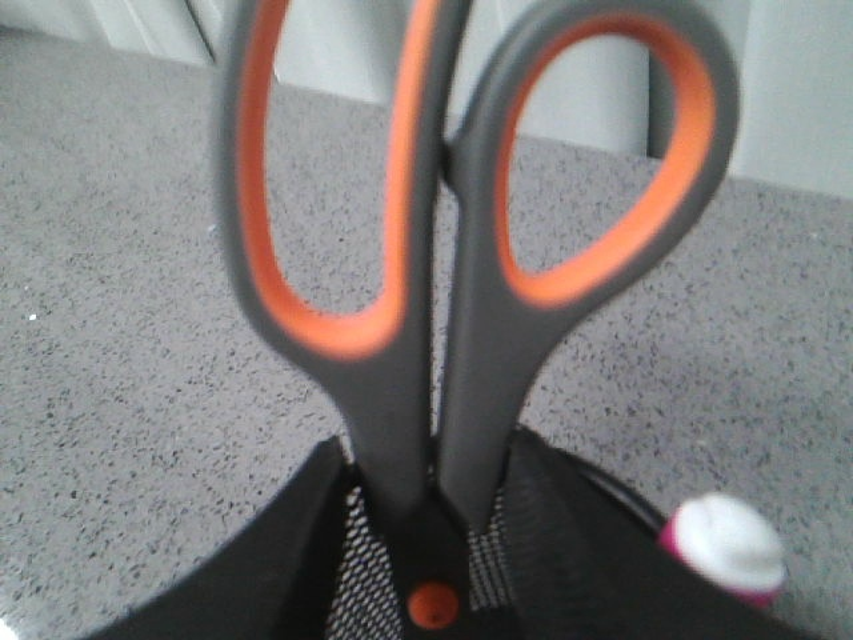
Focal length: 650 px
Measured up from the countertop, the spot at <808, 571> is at 0.000 metres.
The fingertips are 0.103 metres off the countertop.
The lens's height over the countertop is 0.209 metres.
